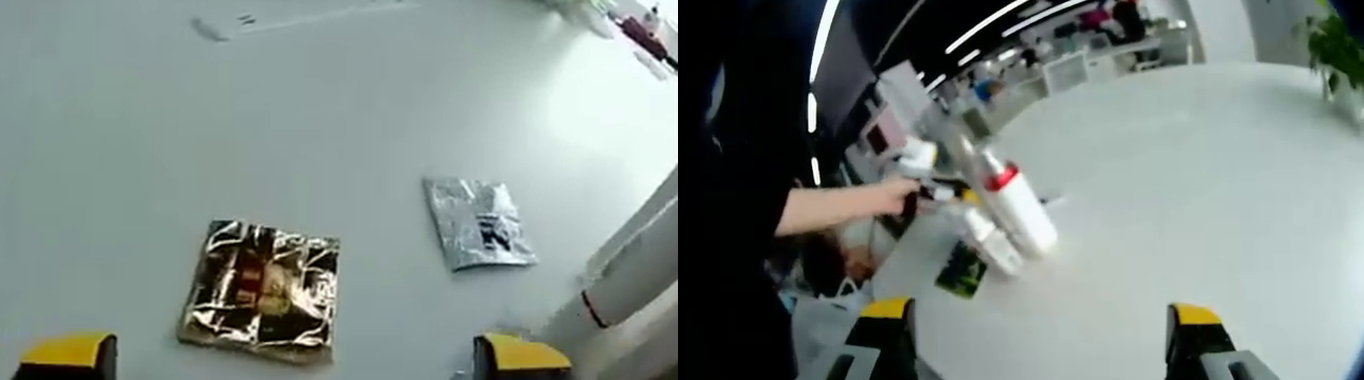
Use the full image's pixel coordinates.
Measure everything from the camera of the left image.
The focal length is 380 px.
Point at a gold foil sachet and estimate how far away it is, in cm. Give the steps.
Location: (262, 291)
Opposite edges: (192, 278), (336, 305)
Size in pixels = √((336 − 192)² + (305 − 278)²) = 147 px
Real size ≈ 6.3 cm
Distance = focal length × real size / size in pixels = 380 × 6.3 / 147 = 16.3 cm
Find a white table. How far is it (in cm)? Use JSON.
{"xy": [42, 153], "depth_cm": 19.4}
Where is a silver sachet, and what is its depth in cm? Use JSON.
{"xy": [478, 224], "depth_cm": 19.4}
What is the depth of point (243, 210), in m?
0.19
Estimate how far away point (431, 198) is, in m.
0.21
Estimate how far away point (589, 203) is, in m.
0.23
